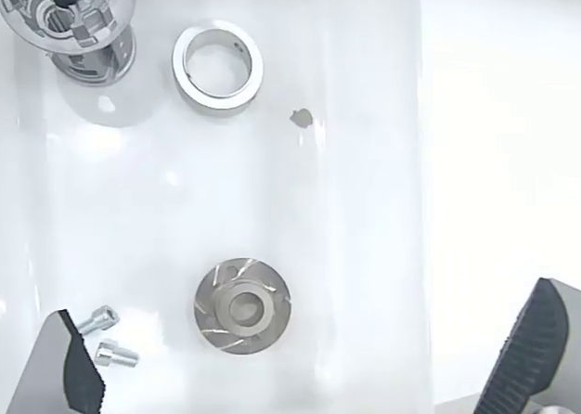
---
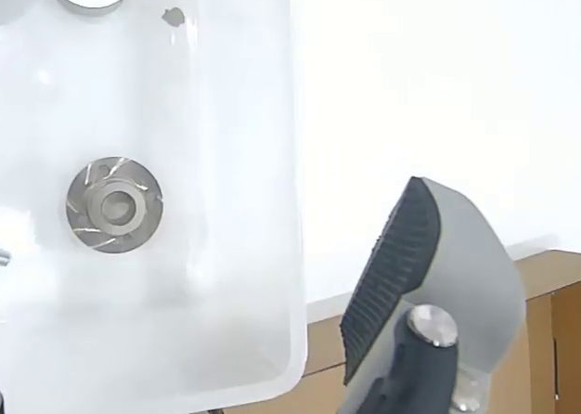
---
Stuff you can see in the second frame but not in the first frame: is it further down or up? down
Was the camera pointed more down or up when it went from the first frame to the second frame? down
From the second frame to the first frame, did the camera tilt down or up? up
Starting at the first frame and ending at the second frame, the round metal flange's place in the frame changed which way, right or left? left
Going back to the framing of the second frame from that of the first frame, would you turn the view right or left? right
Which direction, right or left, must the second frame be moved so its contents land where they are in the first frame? right
